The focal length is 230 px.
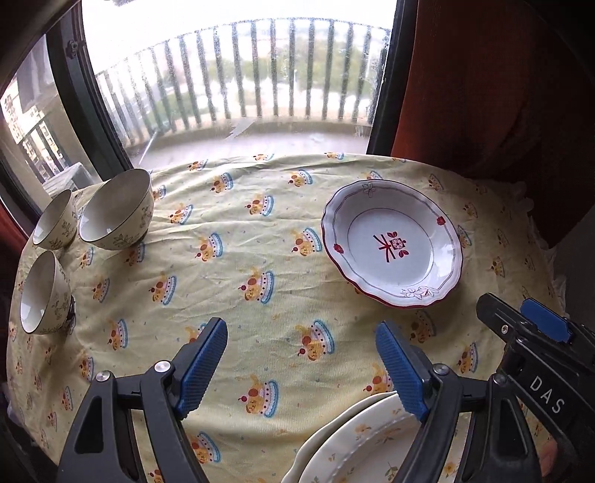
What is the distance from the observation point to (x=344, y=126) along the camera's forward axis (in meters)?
0.492

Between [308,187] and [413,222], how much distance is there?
0.156m

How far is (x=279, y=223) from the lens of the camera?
285 millimetres

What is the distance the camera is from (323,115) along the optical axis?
469mm

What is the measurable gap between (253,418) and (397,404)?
0.129 metres

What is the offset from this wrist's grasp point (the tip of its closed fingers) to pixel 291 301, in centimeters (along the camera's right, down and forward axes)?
(-0.8, 0.8, 10.4)

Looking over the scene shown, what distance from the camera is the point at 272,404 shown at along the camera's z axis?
0.183 metres

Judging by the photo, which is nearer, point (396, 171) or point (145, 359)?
point (145, 359)

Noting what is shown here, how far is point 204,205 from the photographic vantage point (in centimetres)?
30.1

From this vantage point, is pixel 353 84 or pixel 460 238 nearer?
pixel 460 238

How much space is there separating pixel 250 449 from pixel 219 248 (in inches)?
8.94

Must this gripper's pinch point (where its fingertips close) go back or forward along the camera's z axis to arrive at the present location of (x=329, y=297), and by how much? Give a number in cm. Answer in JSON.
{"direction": "forward", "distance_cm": 10.8}

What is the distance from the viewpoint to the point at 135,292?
231 millimetres

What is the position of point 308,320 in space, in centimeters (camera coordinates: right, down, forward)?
(0.8, 6.1, 22.4)

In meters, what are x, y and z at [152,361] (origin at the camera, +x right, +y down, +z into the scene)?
(-0.160, 0.110, 0.194)

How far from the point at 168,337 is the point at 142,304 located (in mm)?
58

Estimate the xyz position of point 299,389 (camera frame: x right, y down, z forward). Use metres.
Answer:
(0.000, 0.121, 0.190)

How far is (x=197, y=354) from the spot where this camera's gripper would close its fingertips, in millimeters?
64

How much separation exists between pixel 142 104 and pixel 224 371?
2.072 ft

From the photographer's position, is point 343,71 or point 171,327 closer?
point 171,327

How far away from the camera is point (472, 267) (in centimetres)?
25.5

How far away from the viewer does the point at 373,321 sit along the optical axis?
222 mm

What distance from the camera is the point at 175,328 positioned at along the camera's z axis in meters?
0.214

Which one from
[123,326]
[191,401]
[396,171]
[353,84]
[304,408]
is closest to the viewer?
[191,401]

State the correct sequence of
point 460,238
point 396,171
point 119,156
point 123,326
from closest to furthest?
1. point 123,326
2. point 460,238
3. point 396,171
4. point 119,156

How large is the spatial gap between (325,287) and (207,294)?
0.131 metres

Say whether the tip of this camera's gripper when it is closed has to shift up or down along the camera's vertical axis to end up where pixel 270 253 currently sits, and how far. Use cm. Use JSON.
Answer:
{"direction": "up", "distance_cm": 4.2}
